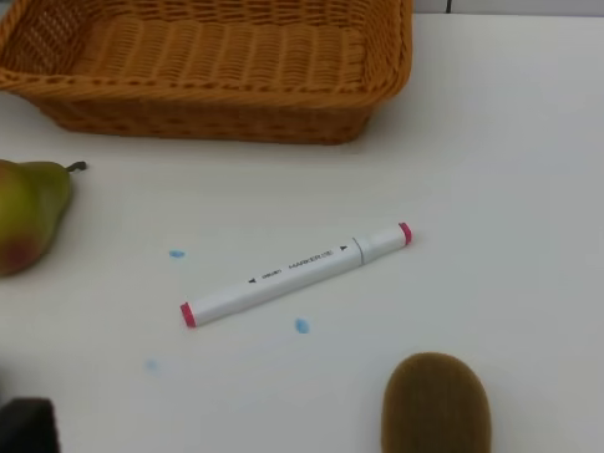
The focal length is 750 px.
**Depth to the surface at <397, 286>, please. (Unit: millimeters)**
Around 463 mm.

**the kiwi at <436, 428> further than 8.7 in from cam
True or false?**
True

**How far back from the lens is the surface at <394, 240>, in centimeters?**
It's about 48.1 cm away.

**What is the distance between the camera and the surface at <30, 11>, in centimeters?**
I'd say 58.3 cm.

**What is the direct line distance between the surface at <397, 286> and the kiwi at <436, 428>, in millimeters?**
Close to 124 mm.

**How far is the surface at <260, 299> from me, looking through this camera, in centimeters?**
The surface at <260, 299> sits about 45.9 cm away.

